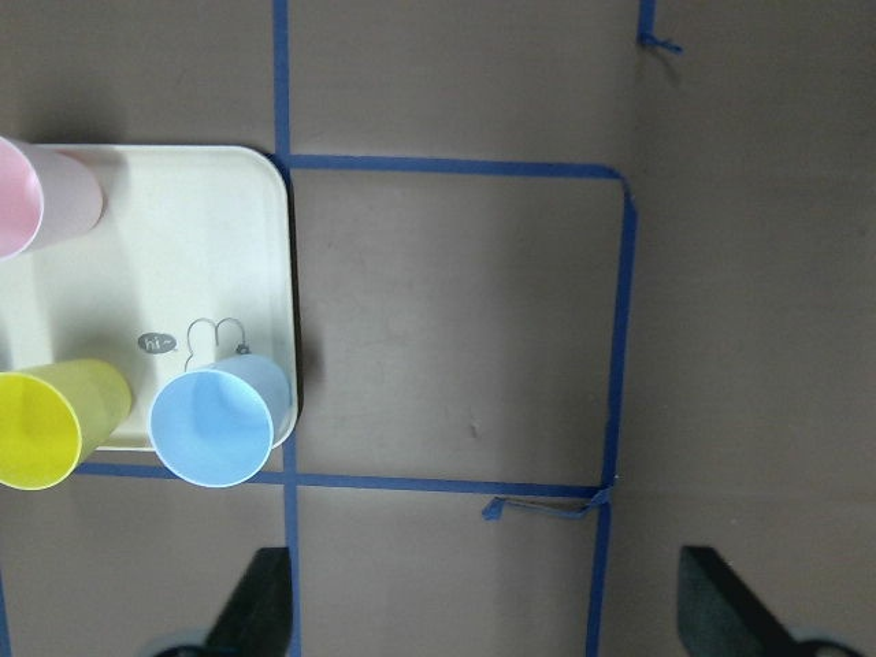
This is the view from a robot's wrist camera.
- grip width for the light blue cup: 86 mm
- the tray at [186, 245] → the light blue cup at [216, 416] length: 121 mm
